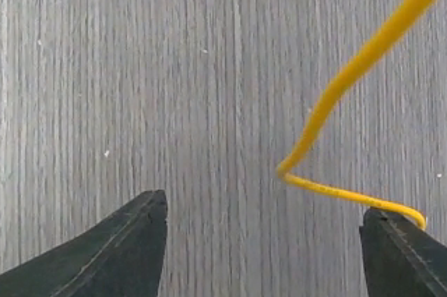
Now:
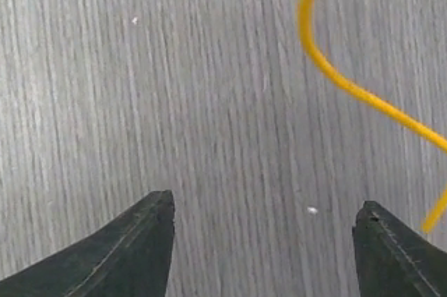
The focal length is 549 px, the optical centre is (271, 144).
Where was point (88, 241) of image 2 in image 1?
on the gripper
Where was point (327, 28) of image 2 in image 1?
[284, 168]
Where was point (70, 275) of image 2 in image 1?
on the gripper
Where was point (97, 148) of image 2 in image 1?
hidden
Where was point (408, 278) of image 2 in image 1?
on the gripper
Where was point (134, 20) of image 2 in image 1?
[106, 153]
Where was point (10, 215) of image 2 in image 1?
out of view
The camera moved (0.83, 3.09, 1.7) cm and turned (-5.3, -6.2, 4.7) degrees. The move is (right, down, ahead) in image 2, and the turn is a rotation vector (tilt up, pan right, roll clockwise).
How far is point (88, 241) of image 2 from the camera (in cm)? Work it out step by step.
Match in image 1: it moves with the camera, so can't triangulate
Estimated depth ≈ 10.8 cm
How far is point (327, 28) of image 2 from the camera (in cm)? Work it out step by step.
Match in image 1: (284, 168)
Lens distortion: small
With the camera's turn undone = (284, 168) rotated by (5.3, 6.2, -4.7) degrees = (344, 114)
Shift in y = 114 - 28 = 86 px
Pixels from centre = 114 - 144 = -30 px
Depth = (focal length · move down - pixels from centre · move ahead) / shift = (549 · 3.09 - (-30) · 1.7) / 86 = (1696.41 - (-51)) / 86 = 1747.41 / 86 = 20.3 cm
